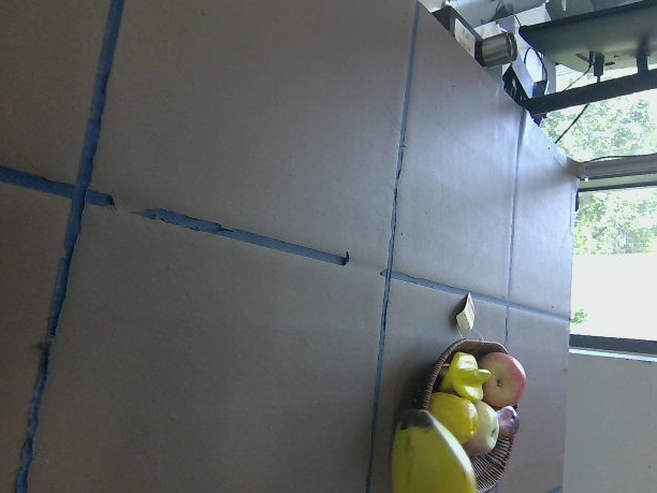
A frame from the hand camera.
Query: How far back from the lens is pixel <528, 452>?
Result: Pixel <528, 452> sits about 39.6 in away.
Query: Say the depth of pixel <478, 392>.
Result: The depth is 26.7 in.
Query: Compute the depth of pixel <360, 446> in camera coordinates.
Result: Roughly 23.4 in.
Query: If I'm looking through this camera, how far away is pixel <348, 40>?
Result: That's 23.5 in.
